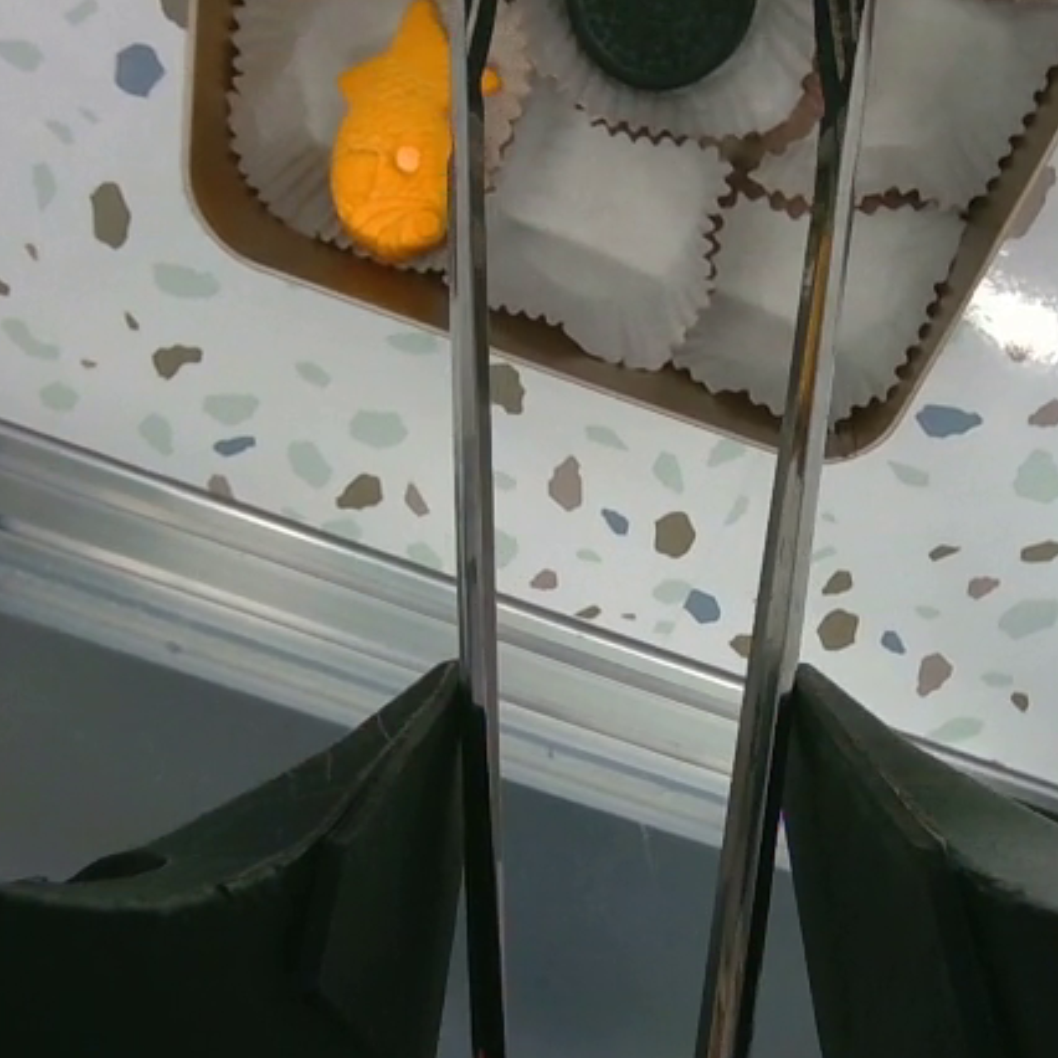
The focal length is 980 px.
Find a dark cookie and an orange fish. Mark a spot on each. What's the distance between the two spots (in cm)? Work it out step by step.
Dark cookie: pixel (666, 1), depth ≈ 23.0 cm
Orange fish: pixel (398, 145), depth ≈ 24.7 cm
Difference in the image plane ≈ 7.3 cm
Depth difference = 24.7 - 23.0 = 1.7 cm
Distance = √(difference in the image plane² + depth difference²) = √(7.3² + 1.7²) = 7.5 cm
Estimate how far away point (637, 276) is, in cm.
27.3
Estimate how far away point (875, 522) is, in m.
0.328
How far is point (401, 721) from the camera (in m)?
0.117
